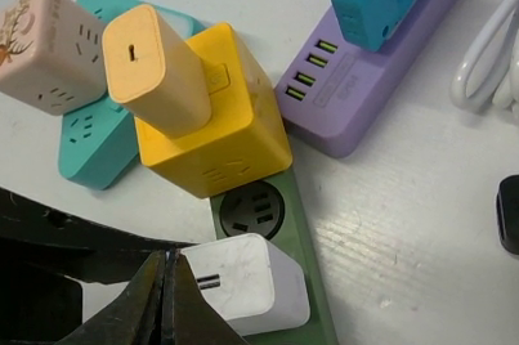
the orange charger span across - 0.058 metres
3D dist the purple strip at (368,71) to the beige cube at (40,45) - 0.183 metres
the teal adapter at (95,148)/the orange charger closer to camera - the orange charger
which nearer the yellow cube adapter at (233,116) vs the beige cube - the yellow cube adapter
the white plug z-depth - 0.190 metres
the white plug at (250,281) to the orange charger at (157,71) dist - 0.088 metres
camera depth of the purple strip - 0.265 metres
